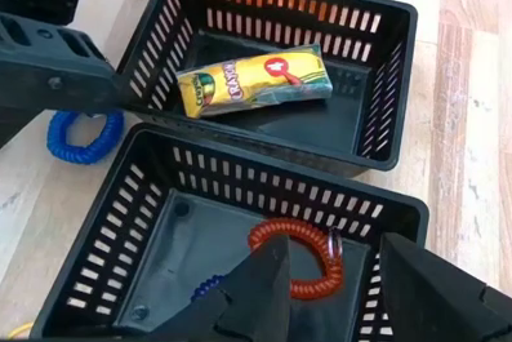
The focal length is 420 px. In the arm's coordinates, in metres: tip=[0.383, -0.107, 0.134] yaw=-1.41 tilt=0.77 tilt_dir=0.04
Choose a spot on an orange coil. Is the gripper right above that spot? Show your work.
Orange coil: at (310, 291)
Going straight down, the gripper lands at: (285, 308)
Offset right in the picture ≈ 0.012 m
Offset up in the picture ≈ 0.008 m
Picture right, in the arm's axes = (cos(yaw), sin(yaw)) = (cos(-1.41), sin(-1.41)) = (0.160, -0.987)
Picture up, in the arm's axes = (-sin(yaw), cos(yaw)) = (0.987, 0.160)
Move = offset right · picture right + offset up · picture up = 0.012 · (0.160, -0.987) + 0.008 · (0.987, 0.160) = (0.010, -0.011) m
New position = tip + move = (0.383, -0.107) + (0.010, -0.011) = (0.393, -0.118) m
Length of the move = √(0.010² + (-0.011)²) = 0.015 m
Lined up (within 0.02 m)? 0.015 < 0.02, so yes
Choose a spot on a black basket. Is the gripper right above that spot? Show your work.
Black basket: at (227, 13)
Going straight down, the gripper lands at: (285, 308)
Offset right in the picture ≈ -0.044 m
Offset up in the picture ≈ 0.186 m
Picture right, in the arm's axes = (cos(yaw), sin(yaw)) = (cos(-1.41), sin(-1.41)) = (0.160, -0.987)
Picture up, in the arm's axes = (-sin(yaw), cos(yaw)) = (0.987, 0.160)
Move = offset right · picture right + offset up · picture up = -0.044 · (0.160, -0.987) + 0.186 · (0.987, 0.160) = (0.177, 0.073) m
New position = tip + move = (0.383, -0.107) + (0.177, 0.073) = (0.560, -0.034) m
Length of the move = √(0.177² + 0.073²) = 0.191 m
Lined up (within 0.02 m)? 0.191 ≥ 0.02, so no
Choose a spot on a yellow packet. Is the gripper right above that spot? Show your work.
Yellow packet: at (272, 79)
Going straight down, the gripper lands at: (285, 308)
Offset right in the picture ≈ -0.012 m
Offset up in the picture ≈ 0.133 m
Picture right, in the arm's axes = (cos(yaw), sin(yaw)) = (cos(-1.41), sin(-1.41)) = (0.160, -0.987)
Picture up, in the arm's axes = (-sin(yaw), cos(yaw)) = (0.987, 0.160)
Move = offset right · picture right + offset up · picture up = -0.012 · (0.160, -0.987) + 0.133 · (0.987, 0.160) = (0.129, 0.033) m
New position = tip + move = (0.383, -0.107) + (0.129, 0.033) = (0.512, -0.074) m
Length of the move = √(0.129² + 0.033²) = 0.133 m
Lined up (within 0.02 m)? 0.133 ≥ 0.02, so no
